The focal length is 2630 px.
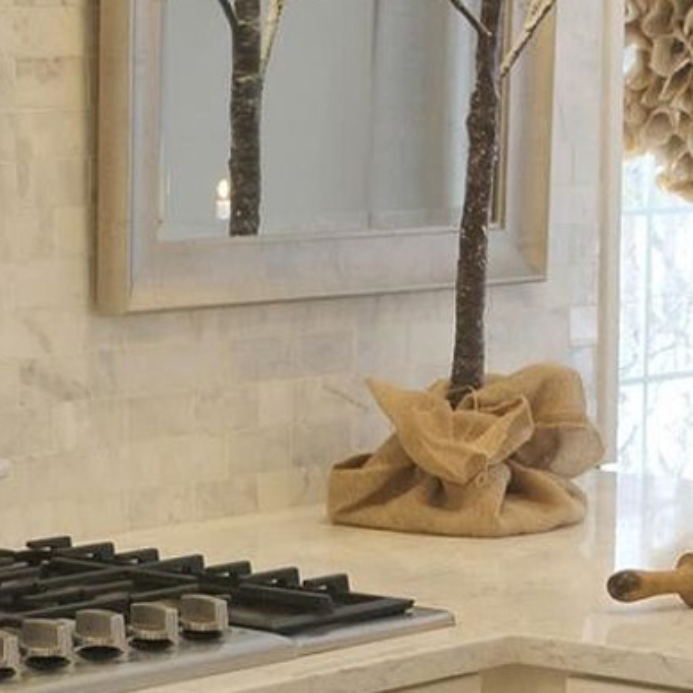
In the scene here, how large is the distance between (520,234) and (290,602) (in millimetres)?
1030

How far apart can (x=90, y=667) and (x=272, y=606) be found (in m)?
0.30

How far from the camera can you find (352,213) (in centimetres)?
308

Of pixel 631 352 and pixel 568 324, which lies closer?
pixel 568 324

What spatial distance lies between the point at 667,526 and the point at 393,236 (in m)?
0.47

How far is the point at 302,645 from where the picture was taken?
7.47 ft

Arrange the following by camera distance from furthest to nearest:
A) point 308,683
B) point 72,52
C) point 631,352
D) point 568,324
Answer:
point 631,352
point 568,324
point 72,52
point 308,683

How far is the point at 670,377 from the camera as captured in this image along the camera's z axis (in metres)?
4.50

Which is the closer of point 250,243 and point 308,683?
point 308,683

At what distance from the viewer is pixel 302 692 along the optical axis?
2.21m

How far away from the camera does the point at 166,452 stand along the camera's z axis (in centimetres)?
294

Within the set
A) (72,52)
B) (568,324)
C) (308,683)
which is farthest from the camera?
(568,324)

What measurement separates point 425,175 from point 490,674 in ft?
2.95

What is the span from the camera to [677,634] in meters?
2.38

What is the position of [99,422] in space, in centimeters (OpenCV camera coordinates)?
(-27, 8, 287)

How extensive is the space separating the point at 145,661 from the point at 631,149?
3.88 feet

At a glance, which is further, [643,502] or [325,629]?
[643,502]

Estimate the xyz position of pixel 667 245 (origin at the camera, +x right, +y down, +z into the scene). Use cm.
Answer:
(54, -17, 445)

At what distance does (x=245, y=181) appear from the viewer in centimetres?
293

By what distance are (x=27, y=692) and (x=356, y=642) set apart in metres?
0.36

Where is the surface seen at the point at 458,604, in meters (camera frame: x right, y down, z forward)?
(0.11, 0.25, 2.52)

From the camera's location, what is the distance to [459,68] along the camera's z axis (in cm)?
320

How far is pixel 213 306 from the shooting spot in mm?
2921
